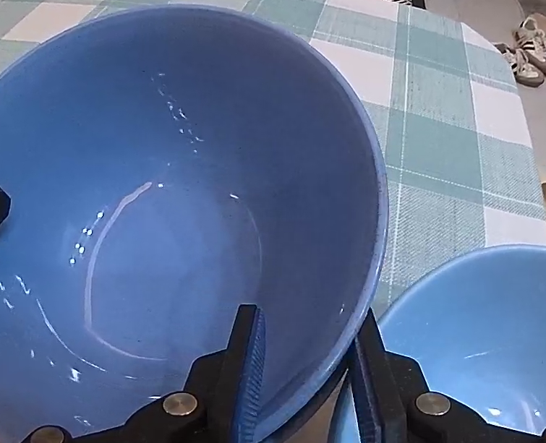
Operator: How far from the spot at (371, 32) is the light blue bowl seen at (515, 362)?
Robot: 35.9 centimeters
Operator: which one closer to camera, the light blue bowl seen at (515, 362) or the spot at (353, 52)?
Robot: The light blue bowl seen at (515, 362)
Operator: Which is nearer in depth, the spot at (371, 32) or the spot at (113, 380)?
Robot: The spot at (113, 380)
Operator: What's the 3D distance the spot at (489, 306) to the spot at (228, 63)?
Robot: 15.9 centimeters
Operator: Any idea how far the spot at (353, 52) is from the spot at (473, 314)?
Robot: 30.2 centimeters
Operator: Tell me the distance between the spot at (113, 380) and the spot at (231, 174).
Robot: 10.7 centimeters
